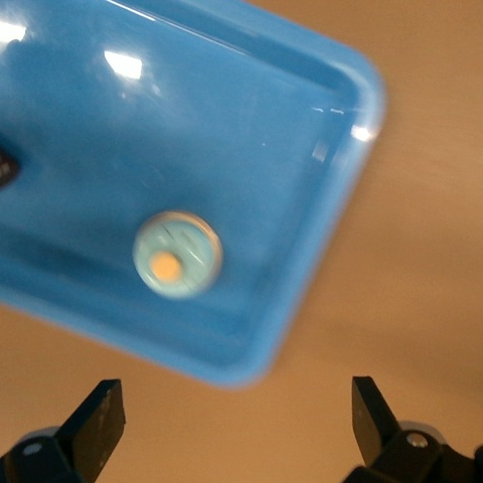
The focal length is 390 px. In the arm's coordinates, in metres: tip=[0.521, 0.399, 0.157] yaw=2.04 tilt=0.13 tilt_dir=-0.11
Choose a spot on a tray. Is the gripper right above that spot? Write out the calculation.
Tray: at (136, 110)
Going straight down, the gripper lands at: (261, 274)
Gap right in the image ≈ -0.091 m
Gap up in the image ≈ 0.127 m
Image right, in the arm's axes = (cos(yaw), sin(yaw)) = (cos(2.04), sin(2.04)) = (-0.452, 0.892)
Image up, in the arm's axes = (-sin(yaw), cos(yaw)) = (-0.892, -0.452)
Move = gap right × image right + gap up × image up = -0.091 × (-0.452, 0.892) + 0.127 × (-0.892, -0.452) = (-0.072, -0.139) m
Target = tip + move = (0.521, 0.399) + (-0.072, -0.139) = (0.449, 0.260) m
Distance to move = √((-0.072)² + (-0.139)²) = 0.157 m
Lined up (within 0.02 m)? 0.157 ≥ 0.02, so no
